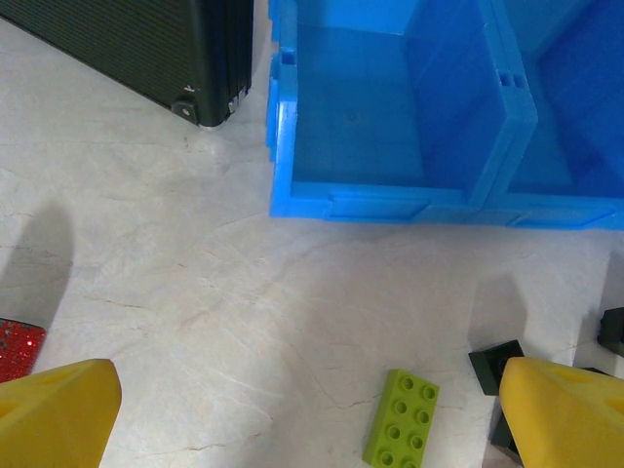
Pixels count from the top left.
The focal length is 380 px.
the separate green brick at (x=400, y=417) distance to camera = 251 mm.
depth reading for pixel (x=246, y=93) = 321 mm.
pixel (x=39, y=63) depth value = 324 mm.
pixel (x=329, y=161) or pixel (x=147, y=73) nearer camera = Pixel (x=147, y=73).
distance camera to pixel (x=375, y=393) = 273 mm.
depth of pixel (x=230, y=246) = 295 mm.
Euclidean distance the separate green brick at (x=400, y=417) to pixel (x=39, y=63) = 401 mm.
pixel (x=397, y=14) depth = 377 mm.
